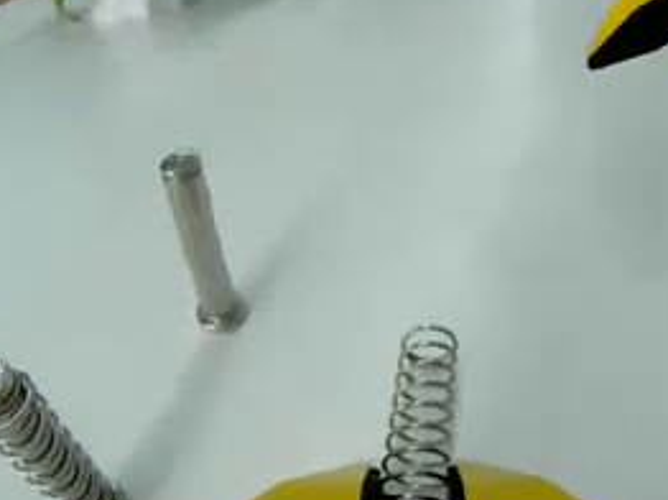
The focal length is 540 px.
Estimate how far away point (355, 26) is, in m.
0.435
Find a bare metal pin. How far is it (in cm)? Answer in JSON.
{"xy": [195, 243], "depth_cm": 14.7}
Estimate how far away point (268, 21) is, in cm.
45.6
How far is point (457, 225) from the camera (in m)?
0.210
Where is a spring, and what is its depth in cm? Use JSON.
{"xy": [421, 417], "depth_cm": 14.0}
